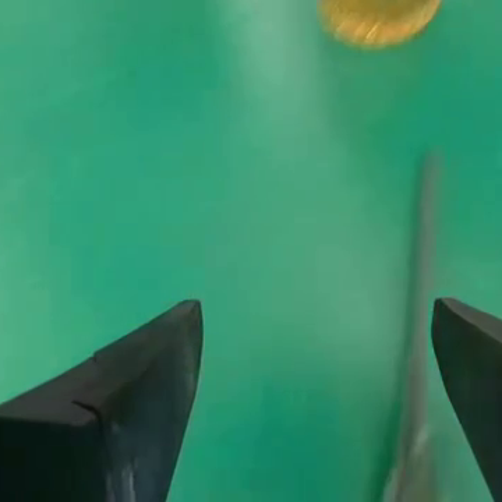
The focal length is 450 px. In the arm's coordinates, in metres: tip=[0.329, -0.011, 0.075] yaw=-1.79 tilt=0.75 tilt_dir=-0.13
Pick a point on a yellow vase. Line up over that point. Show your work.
Yellow vase: at (373, 23)
Spot straight below the gripper: (311, 368)
Gap right in the picture ~ 0.035 m
Gap up in the picture ~ 0.158 m
Picture right, in the arm's axes = (cos(yaw), sin(yaw)) = (cos(-1.79), sin(-1.79)) = (-0.217, -0.976)
Picture up, in the arm's axes = (-sin(yaw), cos(yaw)) = (0.976, -0.217)
Move = gap right * picture right + gap up * picture up = 0.035 * (-0.217, -0.976) + 0.158 * (0.976, -0.217) = (0.147, -0.068) m
Target = tip + move = (0.329, -0.011) + (0.147, -0.068) = (0.476, -0.079) m
Length of the move = sqrt(0.147**2 + (-0.068)**2) = 0.162 m
Lined up before the move (within 0.02 m)? 0.162 >= 0.02, so no
